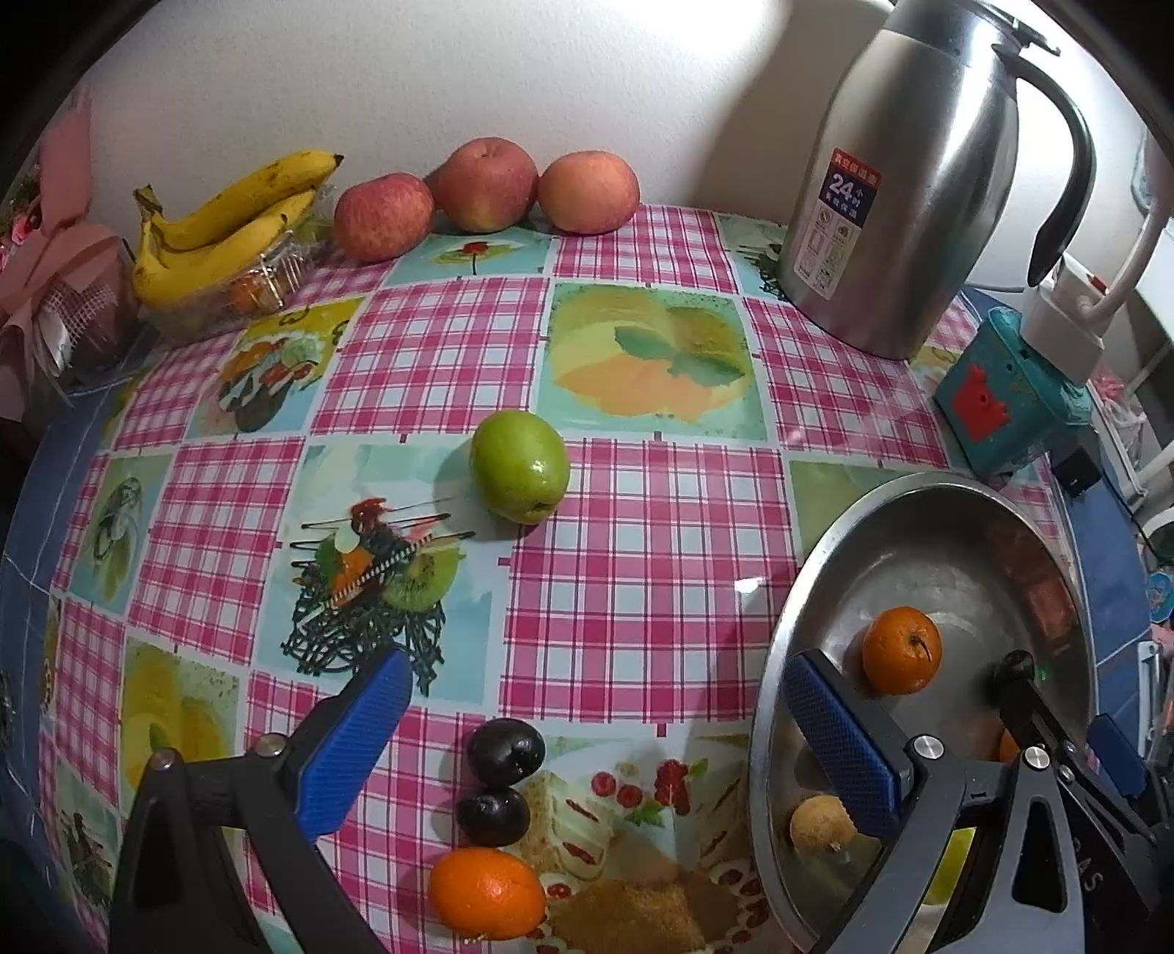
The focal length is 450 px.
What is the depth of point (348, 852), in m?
0.126
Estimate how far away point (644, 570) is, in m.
0.181
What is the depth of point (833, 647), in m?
0.166
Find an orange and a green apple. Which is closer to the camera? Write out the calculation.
Orange: pixel (902, 641), depth ≈ 14.1 cm
Green apple: pixel (519, 465), depth ≈ 16.3 cm
Depths: 14.1 < 16.3
Closer: orange
